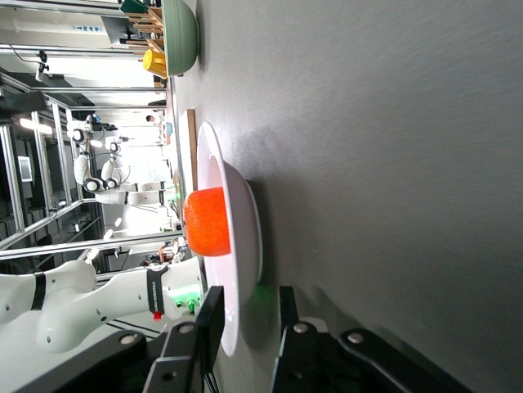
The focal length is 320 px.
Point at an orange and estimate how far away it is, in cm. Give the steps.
Location: (207, 223)
Opposite edges: (201, 190), (211, 256)
Apparent span = √((211 - 201)² + (256 - 190)²) = 67 px
Real span ≈ 6.1 cm
Depth = focal length · real span / apparent span = 320 · 6.1 / 67 = 29.1 cm
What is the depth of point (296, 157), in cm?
18.2
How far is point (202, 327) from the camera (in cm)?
12.6
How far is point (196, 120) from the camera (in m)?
0.671
